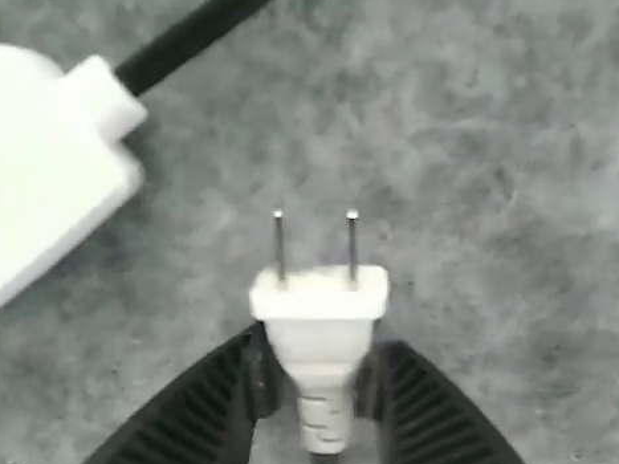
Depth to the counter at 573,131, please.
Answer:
0.103 m
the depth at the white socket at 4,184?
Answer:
0.087 m
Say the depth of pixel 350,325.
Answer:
0.106 m
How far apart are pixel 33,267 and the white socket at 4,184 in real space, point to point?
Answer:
0.012 m
